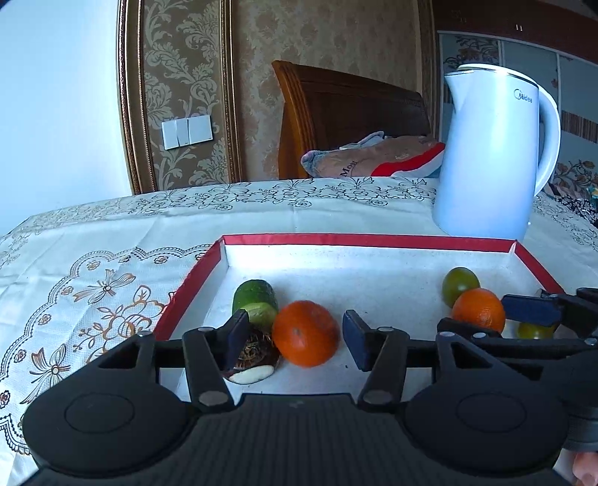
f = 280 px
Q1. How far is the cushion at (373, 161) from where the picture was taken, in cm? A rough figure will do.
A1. Roughly 104 centimeters.

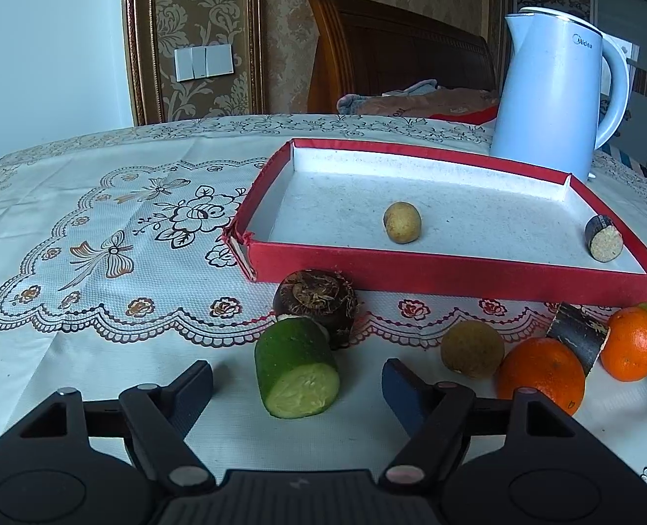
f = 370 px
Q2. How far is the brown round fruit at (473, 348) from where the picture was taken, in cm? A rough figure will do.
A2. Roughly 16 centimeters.

